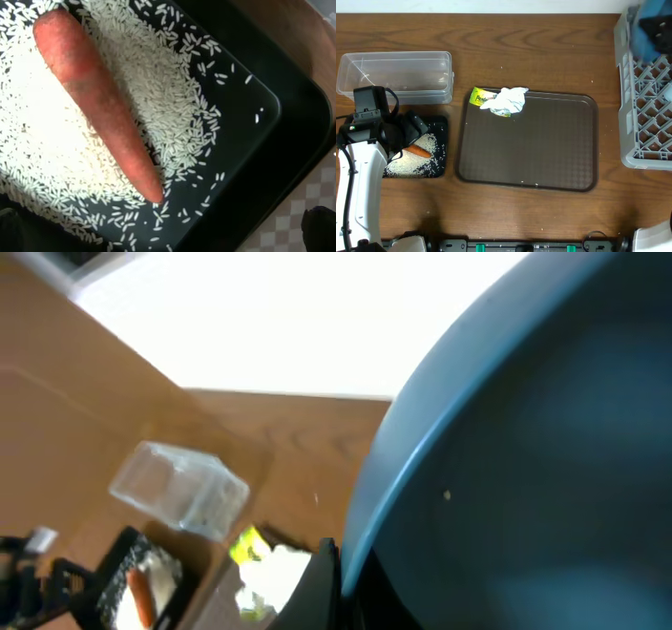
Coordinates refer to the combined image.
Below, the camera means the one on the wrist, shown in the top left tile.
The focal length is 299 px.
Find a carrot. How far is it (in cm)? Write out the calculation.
Location: (98, 103)
Edges: (44, 14), (163, 193)
Span in pixels = √((163 − 44)² + (193 − 14)²) = 215 px
True span ≈ 12.9 cm
Distance = focal length × true span ÷ span in pixels = 299 × 12.9 ÷ 215 = 17.9 cm
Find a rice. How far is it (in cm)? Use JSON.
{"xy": [35, 136], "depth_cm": 19.0}
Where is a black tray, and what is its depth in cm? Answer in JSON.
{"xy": [289, 127], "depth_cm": 20.8}
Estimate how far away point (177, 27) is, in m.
0.194
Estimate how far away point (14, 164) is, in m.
0.191
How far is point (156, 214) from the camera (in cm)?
21.5
